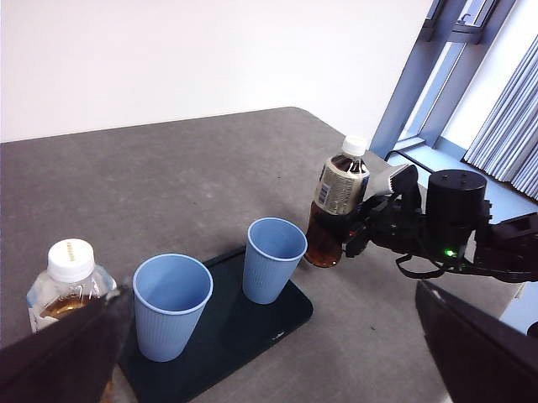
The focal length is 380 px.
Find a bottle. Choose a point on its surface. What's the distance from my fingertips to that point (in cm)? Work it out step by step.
Where the fingertips would meet: pixel (278, 293), depth: about 12.3 cm
Bottle: pixel (340, 189), depth: about 52.2 cm
Forward = object depth - fingertip depth = 52.2 - 12.3 = 39.9 cm
Right of the fingertips: about 8.9 cm
Down from the fingertips: about -4.7 cm
Straight-line distance = sqrt(forward^2 + right^2 + down^2) = sqrt(39.9^2 + 8.9^2 + (-4.7)^2) = 41.1 cm
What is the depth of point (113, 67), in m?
0.77
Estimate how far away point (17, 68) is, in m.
0.65
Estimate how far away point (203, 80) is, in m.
0.94
